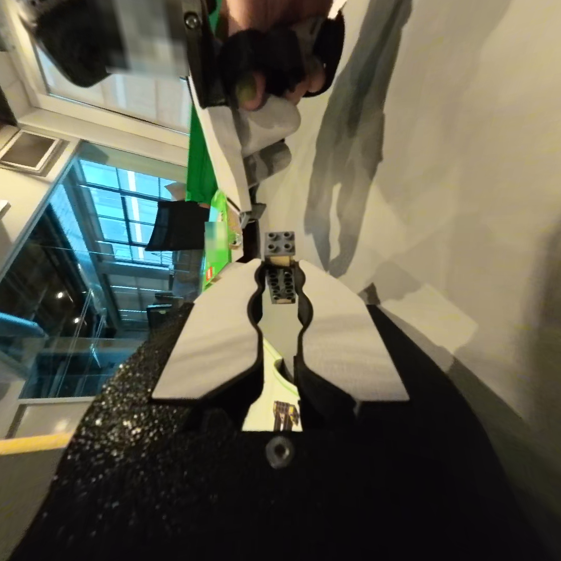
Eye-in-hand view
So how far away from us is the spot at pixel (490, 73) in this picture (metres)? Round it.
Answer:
roughly 0.10 m
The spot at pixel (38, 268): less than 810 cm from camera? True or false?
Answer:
true
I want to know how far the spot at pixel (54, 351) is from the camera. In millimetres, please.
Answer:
roughly 3169 mm
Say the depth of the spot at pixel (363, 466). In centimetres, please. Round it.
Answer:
roughly 5 cm
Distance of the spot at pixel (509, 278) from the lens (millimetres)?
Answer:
roughly 88 mm
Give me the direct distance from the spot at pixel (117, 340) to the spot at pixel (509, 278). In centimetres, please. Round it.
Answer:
roughly 449 cm
